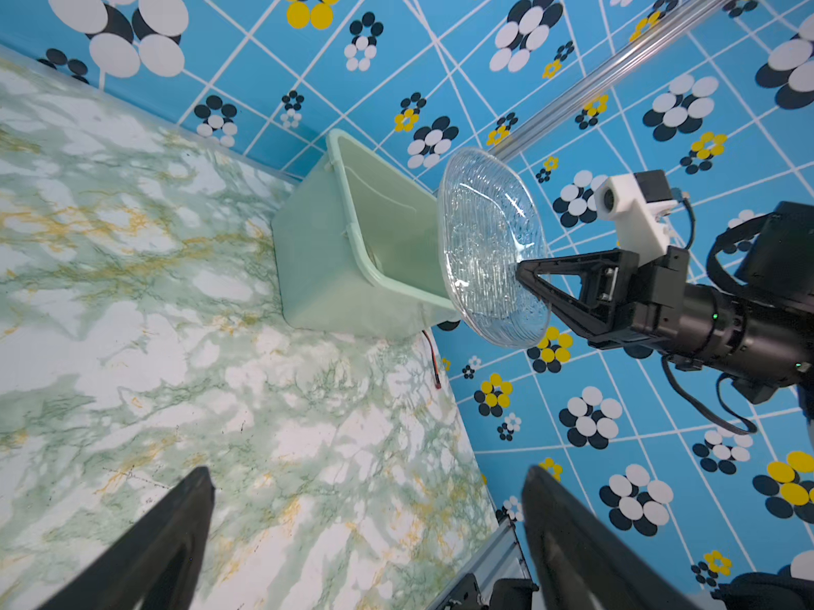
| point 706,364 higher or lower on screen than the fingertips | higher |
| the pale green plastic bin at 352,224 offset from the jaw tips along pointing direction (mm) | 363 |
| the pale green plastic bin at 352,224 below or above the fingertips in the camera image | above |
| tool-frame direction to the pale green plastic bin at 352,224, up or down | down |
